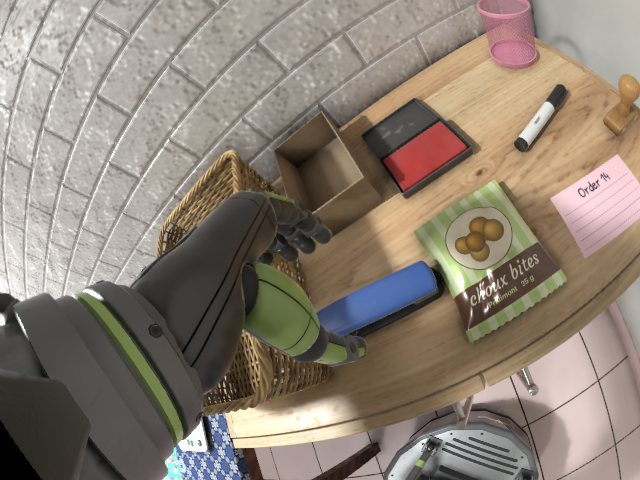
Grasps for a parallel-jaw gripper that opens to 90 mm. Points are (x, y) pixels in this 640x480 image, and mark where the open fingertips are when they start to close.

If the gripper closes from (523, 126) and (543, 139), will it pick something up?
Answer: Yes

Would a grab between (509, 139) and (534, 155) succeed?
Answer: No

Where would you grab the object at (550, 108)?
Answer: [[531, 112], [555, 125]]

